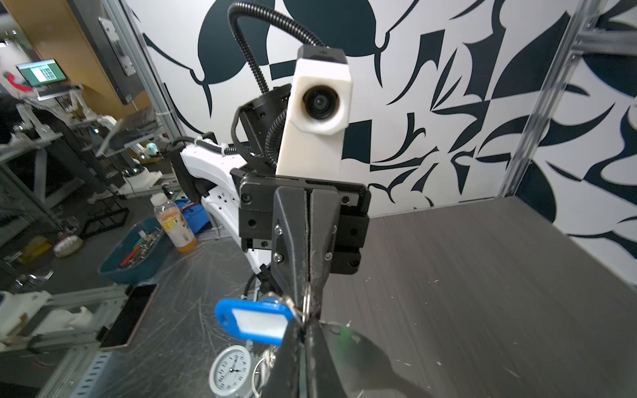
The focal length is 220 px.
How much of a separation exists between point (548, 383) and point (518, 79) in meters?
0.653

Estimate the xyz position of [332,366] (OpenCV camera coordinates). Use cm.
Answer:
(0.9, 4.7, 6.7)

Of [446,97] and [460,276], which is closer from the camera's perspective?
[460,276]

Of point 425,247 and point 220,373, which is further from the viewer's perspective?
point 425,247

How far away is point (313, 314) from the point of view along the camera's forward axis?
97mm

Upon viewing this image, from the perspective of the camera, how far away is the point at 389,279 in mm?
570

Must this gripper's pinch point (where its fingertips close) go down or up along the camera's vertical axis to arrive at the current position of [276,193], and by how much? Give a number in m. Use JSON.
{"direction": "up", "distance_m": 0.056}

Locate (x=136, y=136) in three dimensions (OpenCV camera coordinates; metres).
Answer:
(-0.477, -0.174, 0.635)

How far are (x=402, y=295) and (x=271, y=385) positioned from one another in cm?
55.8

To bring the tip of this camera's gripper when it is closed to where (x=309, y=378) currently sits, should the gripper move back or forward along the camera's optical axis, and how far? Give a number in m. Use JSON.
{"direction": "back", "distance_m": 0.028}

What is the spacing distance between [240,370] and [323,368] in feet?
1.493

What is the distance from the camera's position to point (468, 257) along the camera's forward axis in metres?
0.584

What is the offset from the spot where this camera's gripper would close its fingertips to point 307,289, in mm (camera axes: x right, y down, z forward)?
(3, -11, 11)

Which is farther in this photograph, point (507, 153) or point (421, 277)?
point (507, 153)

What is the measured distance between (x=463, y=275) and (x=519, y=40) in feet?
1.822

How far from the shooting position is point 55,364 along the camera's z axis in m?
0.531

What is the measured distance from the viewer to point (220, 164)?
1.272 feet

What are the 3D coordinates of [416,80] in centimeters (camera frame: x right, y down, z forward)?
(29.9, -30.0, 58.9)

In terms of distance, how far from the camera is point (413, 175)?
2.462 ft

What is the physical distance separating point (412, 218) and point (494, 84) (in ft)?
1.320

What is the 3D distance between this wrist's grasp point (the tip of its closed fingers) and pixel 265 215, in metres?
0.090

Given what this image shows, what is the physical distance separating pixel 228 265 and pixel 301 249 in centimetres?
62.9

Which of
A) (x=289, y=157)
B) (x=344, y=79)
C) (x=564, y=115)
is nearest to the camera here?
(x=344, y=79)

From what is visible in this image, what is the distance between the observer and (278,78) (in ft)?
1.876

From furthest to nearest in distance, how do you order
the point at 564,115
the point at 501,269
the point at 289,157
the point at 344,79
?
the point at 564,115 > the point at 501,269 > the point at 289,157 > the point at 344,79

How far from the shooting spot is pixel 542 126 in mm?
638

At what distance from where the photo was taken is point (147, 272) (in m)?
0.674
